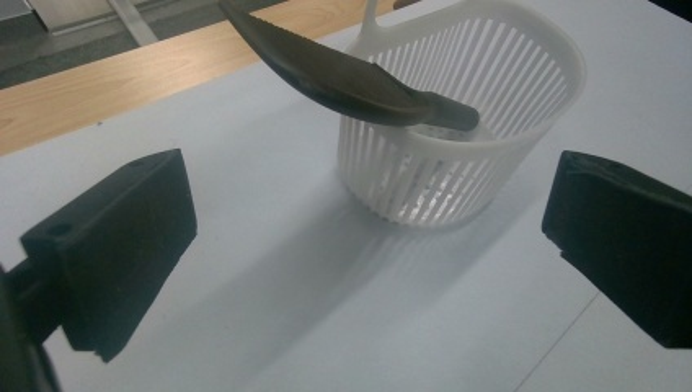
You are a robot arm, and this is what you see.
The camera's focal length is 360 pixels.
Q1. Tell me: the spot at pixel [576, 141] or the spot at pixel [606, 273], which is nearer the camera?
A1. the spot at pixel [606, 273]

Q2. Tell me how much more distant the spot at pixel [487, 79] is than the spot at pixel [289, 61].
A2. 6 in

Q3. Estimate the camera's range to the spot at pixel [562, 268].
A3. 9 in

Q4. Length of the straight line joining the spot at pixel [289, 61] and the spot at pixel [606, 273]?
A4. 4 in

